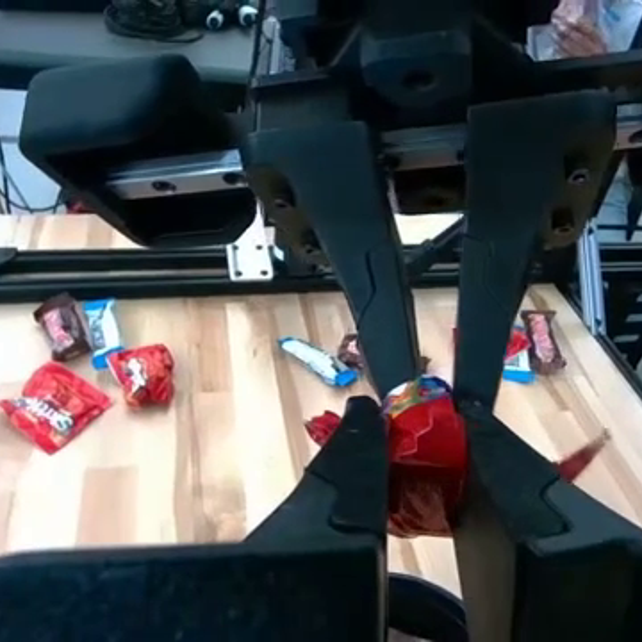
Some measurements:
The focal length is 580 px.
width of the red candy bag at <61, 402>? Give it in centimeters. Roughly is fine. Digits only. 7
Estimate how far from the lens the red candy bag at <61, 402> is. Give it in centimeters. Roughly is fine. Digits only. 53
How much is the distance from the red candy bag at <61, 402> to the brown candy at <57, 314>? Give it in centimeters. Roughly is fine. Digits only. 12
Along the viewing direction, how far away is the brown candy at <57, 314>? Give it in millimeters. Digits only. 597
